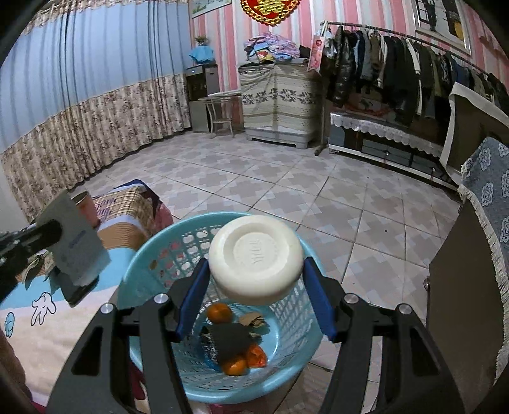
the dark flat scrap camera depth: 27.1 centimetres
distance the white lid at pixel column 256, row 258 to the blue basket at pixel column 153, row 255: 19.9 centimetres
the white lid width estimate: 5.7 centimetres
